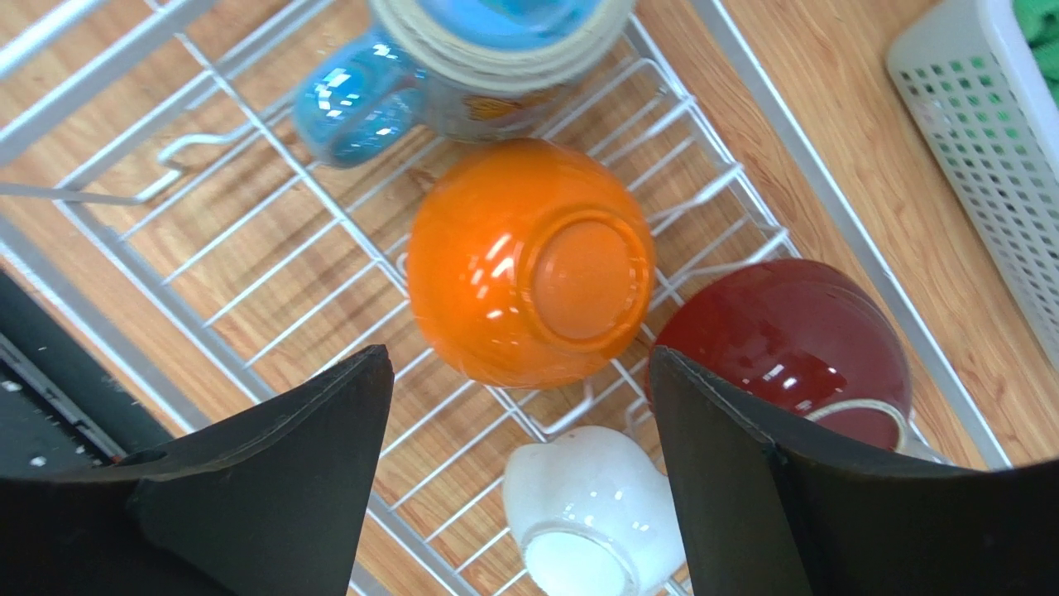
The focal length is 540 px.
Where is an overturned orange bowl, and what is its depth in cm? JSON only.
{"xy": [529, 261], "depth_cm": 19.1}
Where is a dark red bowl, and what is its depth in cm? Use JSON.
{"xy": [783, 341], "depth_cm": 21.5}
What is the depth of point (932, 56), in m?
0.289
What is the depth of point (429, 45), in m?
0.148
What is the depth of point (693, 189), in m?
0.330
